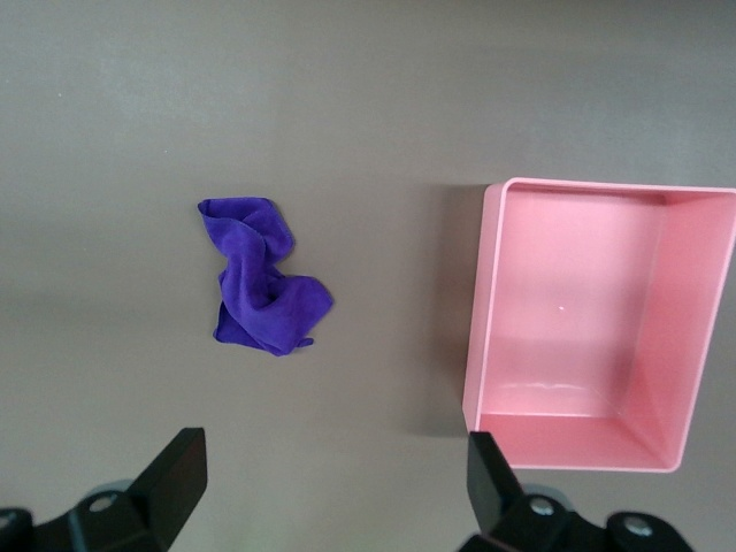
To group a napkin with the pink bin near (483,346), which side of the photo, right or left, should it be placed on?
A) left
B) right
Answer:
B
For the longest reach from an image edge to the pink bin near (483,346), should the arm enter from the left or right edge?
A) right
B) left
Answer:
B
